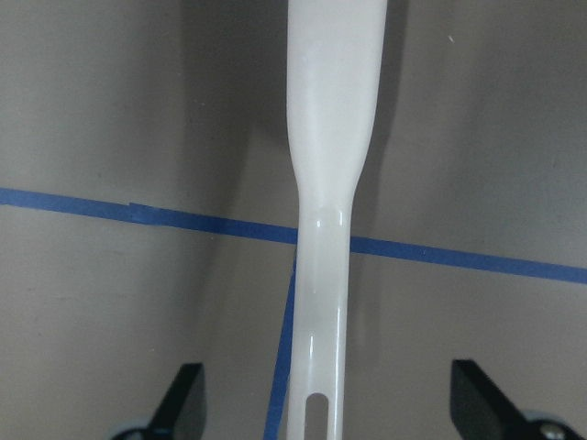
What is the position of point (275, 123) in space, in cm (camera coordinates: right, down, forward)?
(-1.2, -5.0, 22.4)

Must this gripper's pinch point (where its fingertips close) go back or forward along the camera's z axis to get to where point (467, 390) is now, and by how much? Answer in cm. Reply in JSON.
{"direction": "back", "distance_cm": 2.7}

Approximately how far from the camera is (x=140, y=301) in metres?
0.252

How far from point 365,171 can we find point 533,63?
0.337 feet

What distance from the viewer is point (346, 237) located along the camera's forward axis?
0.596ft

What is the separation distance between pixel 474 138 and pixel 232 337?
7.19 inches

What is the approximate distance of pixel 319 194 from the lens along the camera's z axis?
178mm

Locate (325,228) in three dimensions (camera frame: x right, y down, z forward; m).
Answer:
(0.011, 0.005, 0.179)

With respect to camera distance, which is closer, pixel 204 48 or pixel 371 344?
pixel 204 48

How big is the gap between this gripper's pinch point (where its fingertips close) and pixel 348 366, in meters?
0.119

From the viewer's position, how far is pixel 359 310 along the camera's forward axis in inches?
10.21

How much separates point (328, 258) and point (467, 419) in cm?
7.7

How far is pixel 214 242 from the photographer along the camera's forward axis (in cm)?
24.3

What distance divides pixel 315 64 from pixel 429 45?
84 mm

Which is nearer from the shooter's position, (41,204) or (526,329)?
(41,204)

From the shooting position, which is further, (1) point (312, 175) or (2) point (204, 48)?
(2) point (204, 48)

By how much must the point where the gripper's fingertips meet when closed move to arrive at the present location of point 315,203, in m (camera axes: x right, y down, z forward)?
(-0.004, -0.066, 0.019)

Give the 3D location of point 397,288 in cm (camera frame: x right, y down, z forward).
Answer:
(5.9, 4.3, 25.6)

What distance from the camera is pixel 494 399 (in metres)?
0.119

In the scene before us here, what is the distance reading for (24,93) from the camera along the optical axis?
0.710 ft

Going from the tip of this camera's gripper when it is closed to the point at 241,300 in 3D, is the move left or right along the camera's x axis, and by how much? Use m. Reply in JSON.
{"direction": "left", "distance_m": 0.045}

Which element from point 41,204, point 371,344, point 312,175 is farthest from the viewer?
point 371,344

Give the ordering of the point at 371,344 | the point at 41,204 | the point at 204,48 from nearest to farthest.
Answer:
1. the point at 204,48
2. the point at 41,204
3. the point at 371,344

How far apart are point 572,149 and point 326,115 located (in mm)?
155

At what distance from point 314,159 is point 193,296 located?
0.126 meters

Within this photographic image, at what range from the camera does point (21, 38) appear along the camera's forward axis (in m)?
0.209

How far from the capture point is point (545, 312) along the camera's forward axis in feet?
0.867
